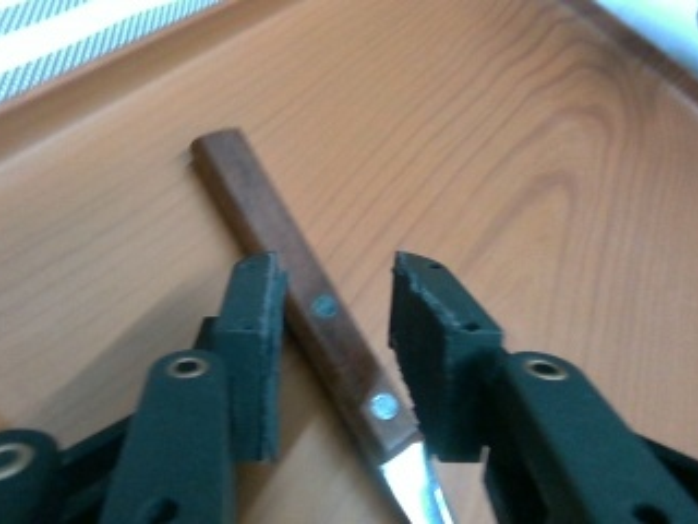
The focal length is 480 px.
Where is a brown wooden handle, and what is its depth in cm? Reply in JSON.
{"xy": [380, 420], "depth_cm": 11.4}
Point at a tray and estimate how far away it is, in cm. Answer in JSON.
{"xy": [483, 136], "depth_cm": 20.0}
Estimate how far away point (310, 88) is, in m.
0.18
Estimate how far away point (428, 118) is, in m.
0.19
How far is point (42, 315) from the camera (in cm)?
10.7
